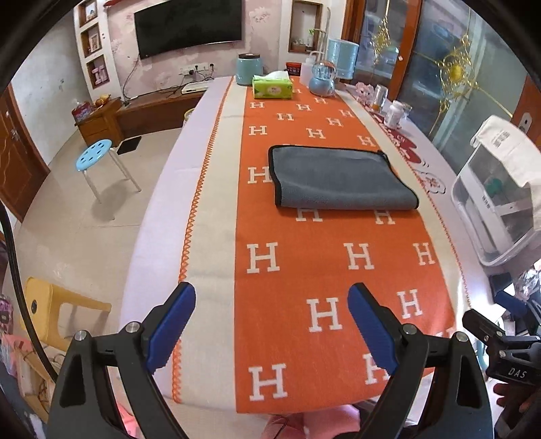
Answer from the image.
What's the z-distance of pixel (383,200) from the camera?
345mm
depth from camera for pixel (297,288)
274mm
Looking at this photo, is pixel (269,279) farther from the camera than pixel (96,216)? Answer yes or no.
no
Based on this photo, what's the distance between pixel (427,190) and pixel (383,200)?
201mm
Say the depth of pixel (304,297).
267mm
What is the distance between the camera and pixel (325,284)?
279mm
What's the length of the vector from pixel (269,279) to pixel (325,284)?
79mm
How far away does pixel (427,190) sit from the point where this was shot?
409mm
